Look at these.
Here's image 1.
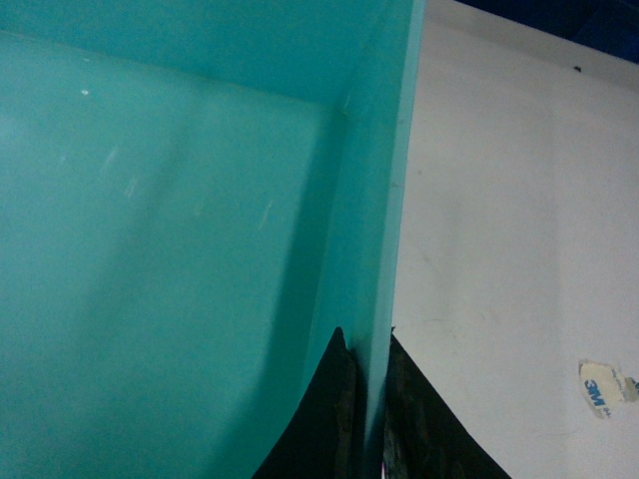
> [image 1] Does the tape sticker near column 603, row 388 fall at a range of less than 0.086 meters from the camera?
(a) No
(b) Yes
a
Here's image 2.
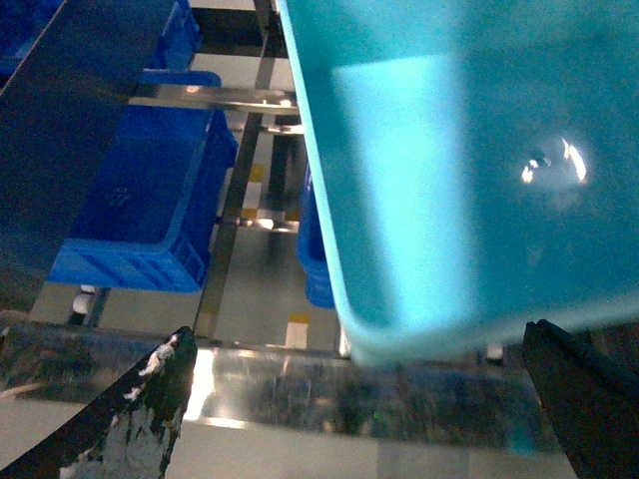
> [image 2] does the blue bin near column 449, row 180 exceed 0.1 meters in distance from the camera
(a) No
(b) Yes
b
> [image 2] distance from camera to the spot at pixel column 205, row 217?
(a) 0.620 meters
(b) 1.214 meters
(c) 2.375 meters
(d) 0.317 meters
a
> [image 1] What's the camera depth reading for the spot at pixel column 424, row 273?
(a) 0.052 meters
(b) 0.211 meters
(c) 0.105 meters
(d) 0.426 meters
b
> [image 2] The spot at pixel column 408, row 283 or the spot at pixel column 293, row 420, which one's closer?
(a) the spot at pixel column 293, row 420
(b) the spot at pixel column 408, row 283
a
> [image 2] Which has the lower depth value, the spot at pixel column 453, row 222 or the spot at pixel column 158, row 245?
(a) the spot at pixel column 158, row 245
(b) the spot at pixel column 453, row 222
b
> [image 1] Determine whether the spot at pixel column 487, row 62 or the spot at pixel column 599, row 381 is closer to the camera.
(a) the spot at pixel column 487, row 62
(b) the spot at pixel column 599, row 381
b
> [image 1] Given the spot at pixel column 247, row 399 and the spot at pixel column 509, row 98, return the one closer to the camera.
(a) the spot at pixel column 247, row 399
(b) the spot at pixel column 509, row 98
a
